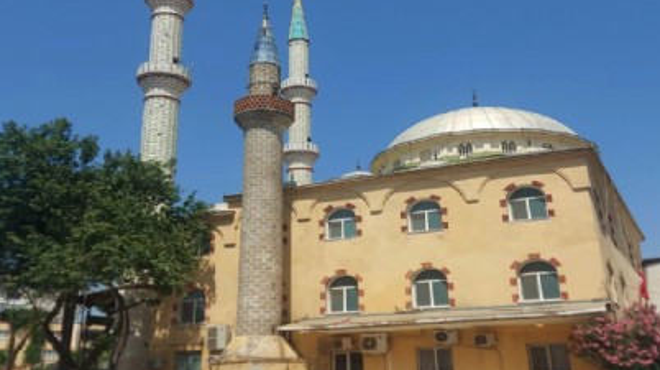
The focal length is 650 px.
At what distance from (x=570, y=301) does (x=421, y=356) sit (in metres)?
6.30

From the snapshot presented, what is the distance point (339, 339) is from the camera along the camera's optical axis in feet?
90.6

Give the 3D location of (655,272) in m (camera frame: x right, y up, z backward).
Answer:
(19.83, -5.29, -38.58)

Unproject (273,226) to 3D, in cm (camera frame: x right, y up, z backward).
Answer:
(-249, -182, -2885)

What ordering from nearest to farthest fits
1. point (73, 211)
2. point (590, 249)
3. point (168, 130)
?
point (590, 249), point (73, 211), point (168, 130)

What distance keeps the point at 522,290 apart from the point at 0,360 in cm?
5615

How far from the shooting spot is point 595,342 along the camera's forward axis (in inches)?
847

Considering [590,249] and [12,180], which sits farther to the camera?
[12,180]

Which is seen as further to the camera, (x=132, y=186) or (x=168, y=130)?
(x=168, y=130)

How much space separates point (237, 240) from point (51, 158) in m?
9.08

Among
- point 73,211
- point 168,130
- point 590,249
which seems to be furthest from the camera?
point 168,130

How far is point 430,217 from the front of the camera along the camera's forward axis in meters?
27.7

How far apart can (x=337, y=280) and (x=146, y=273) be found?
27.0ft

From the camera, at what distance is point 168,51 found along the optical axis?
40.4m

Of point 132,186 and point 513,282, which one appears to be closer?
point 513,282

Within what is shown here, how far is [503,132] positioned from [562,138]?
11.7ft

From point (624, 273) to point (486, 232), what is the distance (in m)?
8.54

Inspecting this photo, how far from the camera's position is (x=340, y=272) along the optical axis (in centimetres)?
2861

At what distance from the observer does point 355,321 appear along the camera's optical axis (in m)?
26.2

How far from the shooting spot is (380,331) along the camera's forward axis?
84.8ft

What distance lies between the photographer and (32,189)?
28.7m

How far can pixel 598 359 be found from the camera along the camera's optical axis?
852 inches

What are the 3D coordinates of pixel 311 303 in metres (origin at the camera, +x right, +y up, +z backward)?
(-0.82, -5.25, -28.88)
